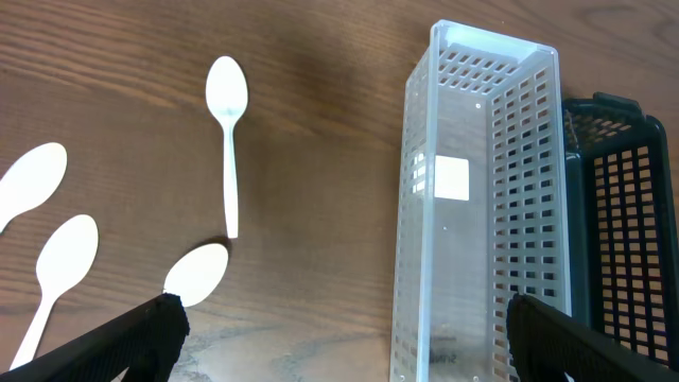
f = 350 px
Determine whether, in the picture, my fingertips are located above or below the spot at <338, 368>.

Above

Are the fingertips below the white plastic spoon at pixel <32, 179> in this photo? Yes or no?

Yes

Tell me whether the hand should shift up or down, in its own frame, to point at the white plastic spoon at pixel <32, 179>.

Down

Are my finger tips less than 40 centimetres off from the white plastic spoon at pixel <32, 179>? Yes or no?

Yes

